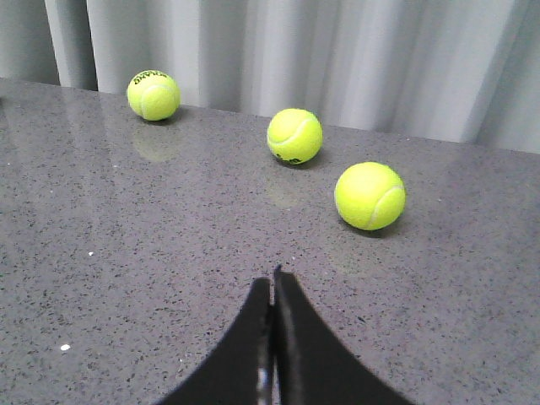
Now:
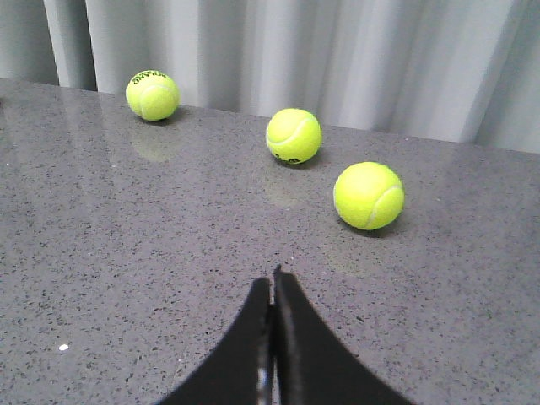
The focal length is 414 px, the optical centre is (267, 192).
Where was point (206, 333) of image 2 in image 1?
[207, 333]
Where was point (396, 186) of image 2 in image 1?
[397, 186]
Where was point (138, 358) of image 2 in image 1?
[140, 358]
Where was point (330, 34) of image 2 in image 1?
[331, 34]
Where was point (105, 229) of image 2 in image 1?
[107, 229]
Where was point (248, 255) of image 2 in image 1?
[249, 255]
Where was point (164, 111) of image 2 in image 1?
[164, 111]
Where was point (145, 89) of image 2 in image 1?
[146, 88]
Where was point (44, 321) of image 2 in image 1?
[45, 321]
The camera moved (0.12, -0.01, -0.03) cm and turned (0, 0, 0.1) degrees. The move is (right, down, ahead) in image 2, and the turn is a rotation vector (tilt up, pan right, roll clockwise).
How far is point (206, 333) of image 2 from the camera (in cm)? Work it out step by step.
Match in image 1: (207, 333)
Lens distortion: small
With the camera's turn undone = (207, 333) rotated by (0, 0, -0.1) degrees = (207, 333)
Disparity in x = 207 - 206 = 1 px, too small to triangulate
Estimated depth: about 30.0 cm
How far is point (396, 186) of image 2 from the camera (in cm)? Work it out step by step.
Match in image 1: (397, 186)
Lens distortion: small
With the camera's turn undone = (397, 186) rotated by (0, 0, -0.1) degrees = (397, 186)
Disparity in x = 397 - 396 = 1 px, too small to triangulate
Estimated depth: about 39.2 cm
